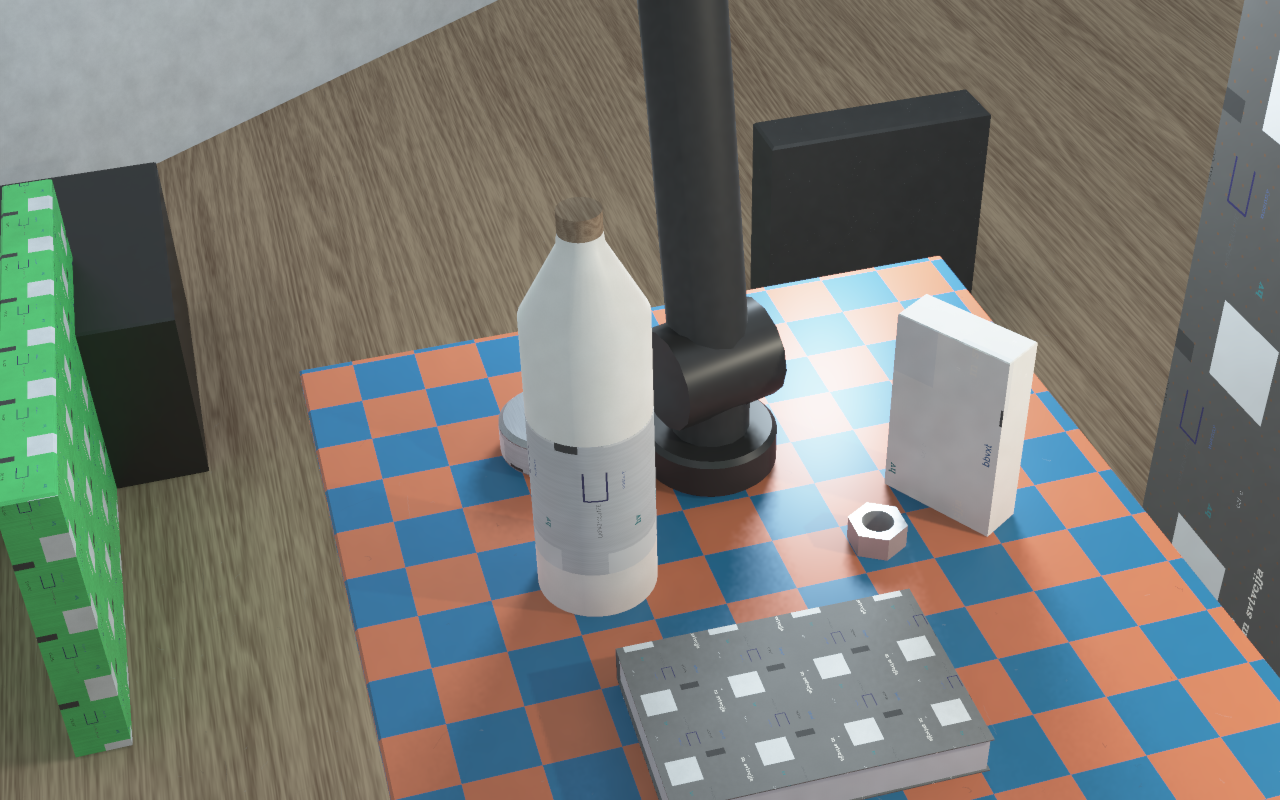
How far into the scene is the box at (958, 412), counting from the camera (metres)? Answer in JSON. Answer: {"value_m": 1.24}
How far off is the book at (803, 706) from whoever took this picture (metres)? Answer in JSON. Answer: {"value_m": 1.11}
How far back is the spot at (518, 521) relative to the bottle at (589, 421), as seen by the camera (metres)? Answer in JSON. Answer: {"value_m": 0.19}
